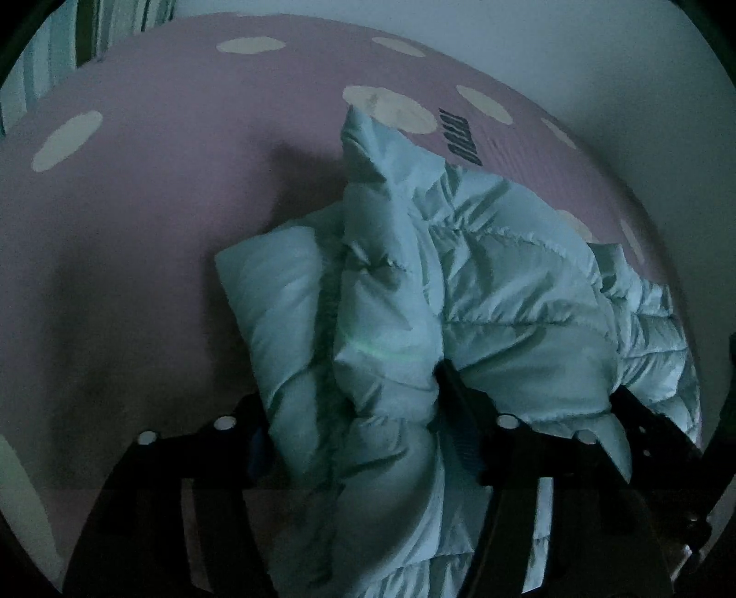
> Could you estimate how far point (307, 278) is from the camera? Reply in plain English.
The depth is 11.2 centimetres.
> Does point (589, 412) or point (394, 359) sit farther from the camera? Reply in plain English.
Point (589, 412) is further away.
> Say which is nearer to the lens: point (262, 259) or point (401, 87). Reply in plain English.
Going with point (262, 259).
